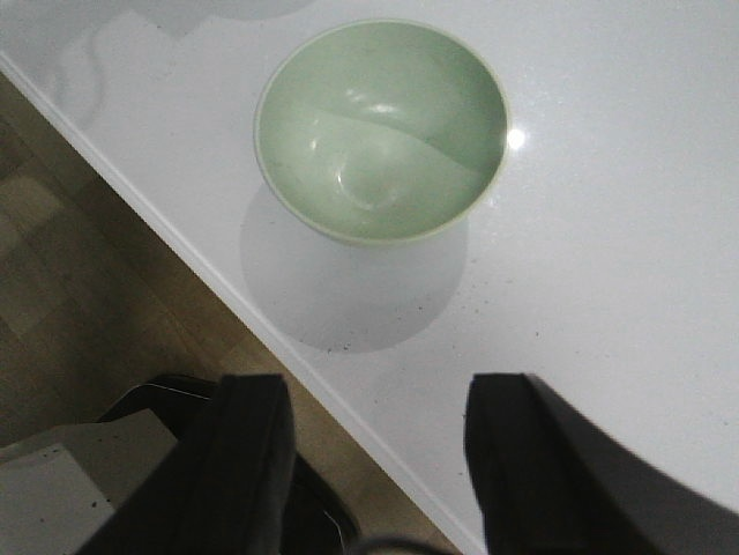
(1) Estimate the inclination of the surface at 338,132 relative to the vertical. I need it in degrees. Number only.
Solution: 45
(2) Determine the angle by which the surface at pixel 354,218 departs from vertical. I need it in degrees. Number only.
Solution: 55
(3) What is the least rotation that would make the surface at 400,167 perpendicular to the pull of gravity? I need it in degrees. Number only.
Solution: 6
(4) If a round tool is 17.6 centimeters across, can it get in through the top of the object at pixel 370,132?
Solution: Nope.
